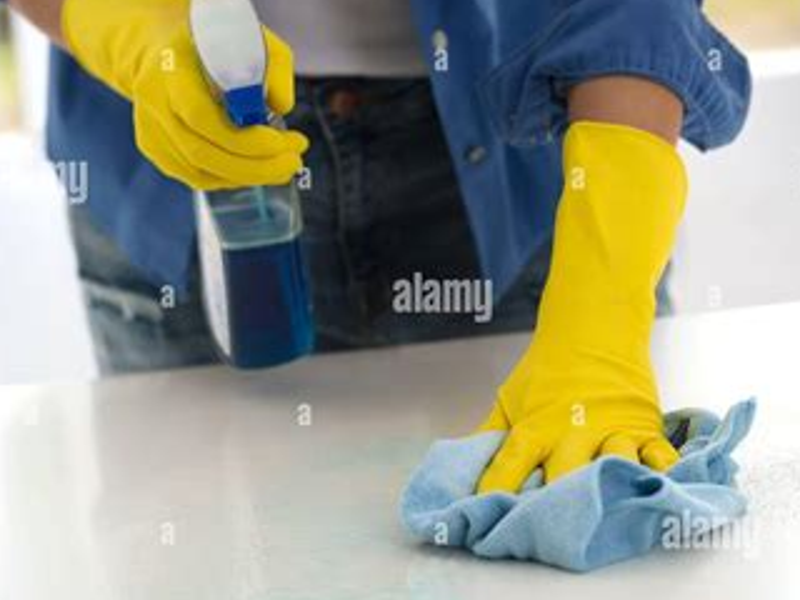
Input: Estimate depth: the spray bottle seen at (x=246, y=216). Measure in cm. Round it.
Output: 196
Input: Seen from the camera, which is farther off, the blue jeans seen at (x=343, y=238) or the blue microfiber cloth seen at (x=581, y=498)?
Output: blue jeans
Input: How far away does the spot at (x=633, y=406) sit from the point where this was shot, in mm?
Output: 1786
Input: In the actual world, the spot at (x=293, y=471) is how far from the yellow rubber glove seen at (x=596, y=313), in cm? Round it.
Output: 21
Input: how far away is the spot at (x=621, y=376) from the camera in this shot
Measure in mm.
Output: 1802
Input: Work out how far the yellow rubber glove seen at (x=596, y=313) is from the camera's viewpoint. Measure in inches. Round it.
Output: 72
